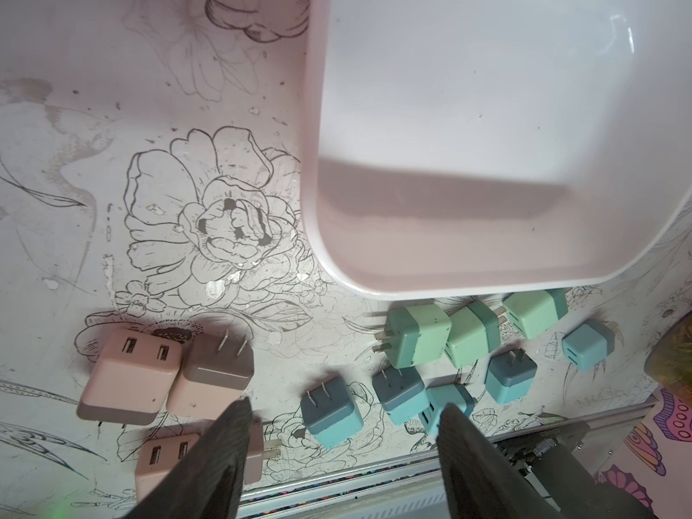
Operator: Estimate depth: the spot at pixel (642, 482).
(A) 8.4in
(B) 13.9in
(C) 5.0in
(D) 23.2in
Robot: D
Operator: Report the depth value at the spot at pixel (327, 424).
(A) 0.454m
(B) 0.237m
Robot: B
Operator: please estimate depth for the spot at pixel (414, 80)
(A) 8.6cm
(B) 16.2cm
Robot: B
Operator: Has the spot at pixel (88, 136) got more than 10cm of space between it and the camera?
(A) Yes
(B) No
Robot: A
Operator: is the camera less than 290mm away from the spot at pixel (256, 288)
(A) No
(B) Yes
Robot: B
